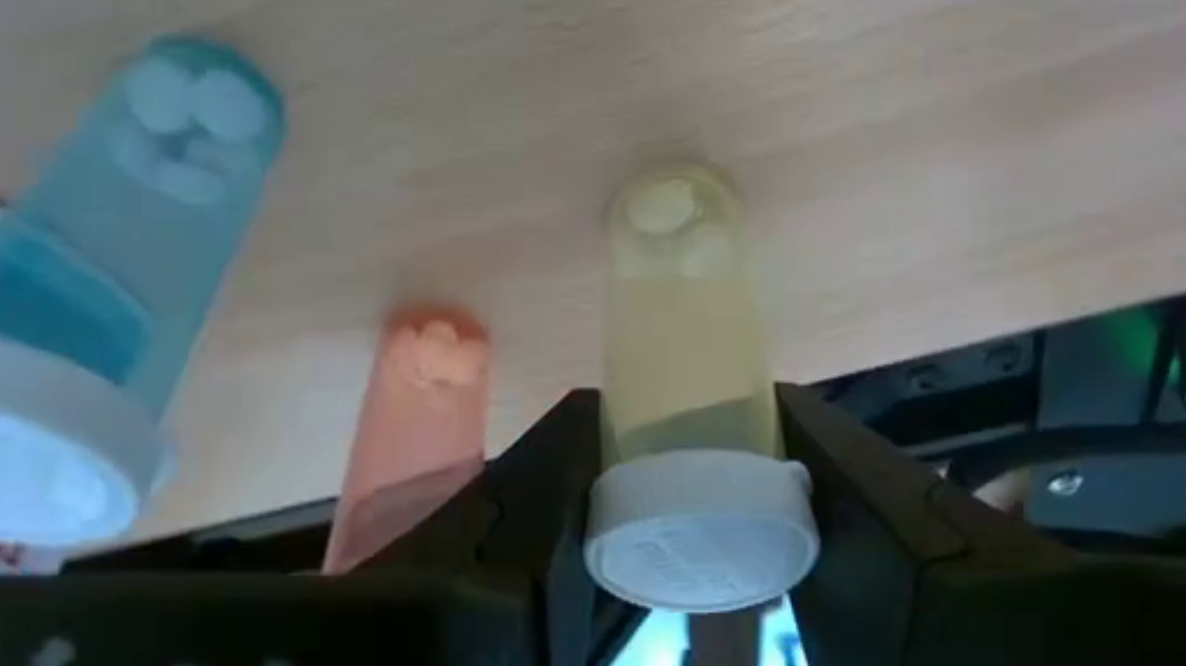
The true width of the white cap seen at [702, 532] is 2.4 cm.
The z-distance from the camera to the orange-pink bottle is 13.9 cm.
